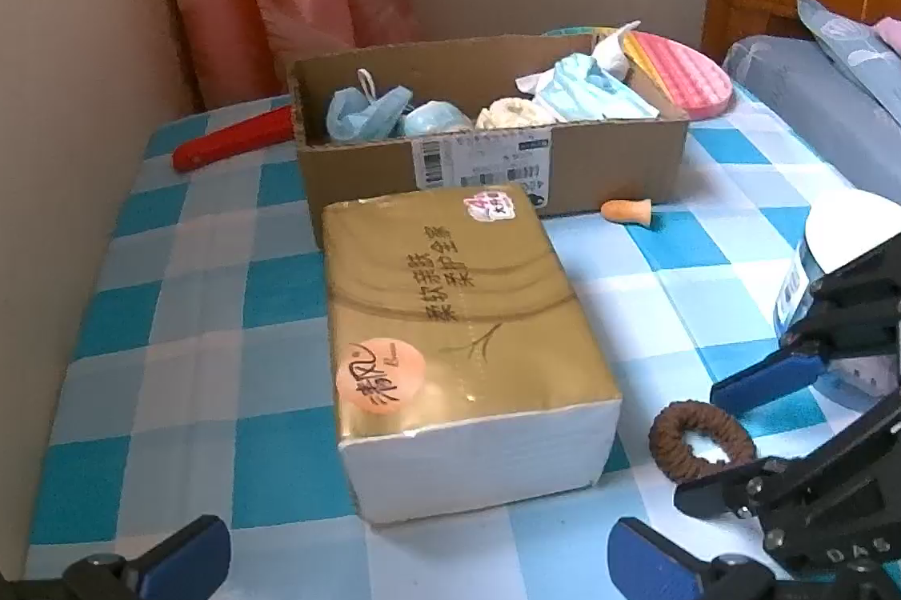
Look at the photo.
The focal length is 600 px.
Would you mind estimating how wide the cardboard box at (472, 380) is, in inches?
3.6

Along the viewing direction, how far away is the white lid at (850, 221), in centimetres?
22.6

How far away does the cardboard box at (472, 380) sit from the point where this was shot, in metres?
0.194

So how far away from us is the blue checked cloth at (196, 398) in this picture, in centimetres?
27.6

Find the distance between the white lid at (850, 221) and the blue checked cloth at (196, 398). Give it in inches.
13.1

